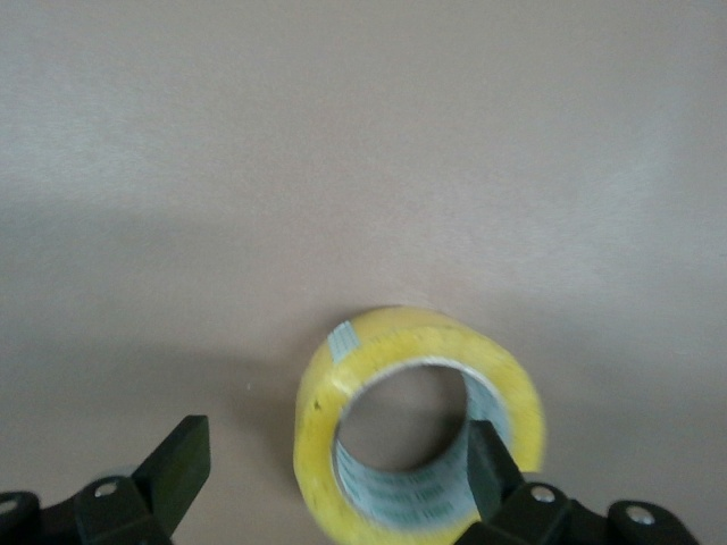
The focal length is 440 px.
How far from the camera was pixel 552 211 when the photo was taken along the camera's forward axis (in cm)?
23.8

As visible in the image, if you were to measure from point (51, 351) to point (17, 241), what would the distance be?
54mm

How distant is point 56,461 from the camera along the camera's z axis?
0.703ft

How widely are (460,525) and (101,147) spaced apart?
240 mm

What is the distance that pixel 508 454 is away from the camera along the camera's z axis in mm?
125

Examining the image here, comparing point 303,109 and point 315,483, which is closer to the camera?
point 315,483

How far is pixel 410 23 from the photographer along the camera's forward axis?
21.8cm

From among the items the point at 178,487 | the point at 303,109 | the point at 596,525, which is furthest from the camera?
the point at 303,109

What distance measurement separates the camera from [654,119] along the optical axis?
9.48 inches

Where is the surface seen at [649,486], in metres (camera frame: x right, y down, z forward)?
(0.169, 0.125, 0.261)

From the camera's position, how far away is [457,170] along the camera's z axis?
0.228m

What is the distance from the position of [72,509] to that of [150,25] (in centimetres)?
20.1

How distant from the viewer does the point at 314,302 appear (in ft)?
0.735

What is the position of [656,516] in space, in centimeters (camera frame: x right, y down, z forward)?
(6.3, 5.2, 9.5)

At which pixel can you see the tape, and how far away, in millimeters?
[415, 426], 233 millimeters

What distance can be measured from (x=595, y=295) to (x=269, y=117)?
0.653 ft

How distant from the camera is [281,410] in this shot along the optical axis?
227 mm
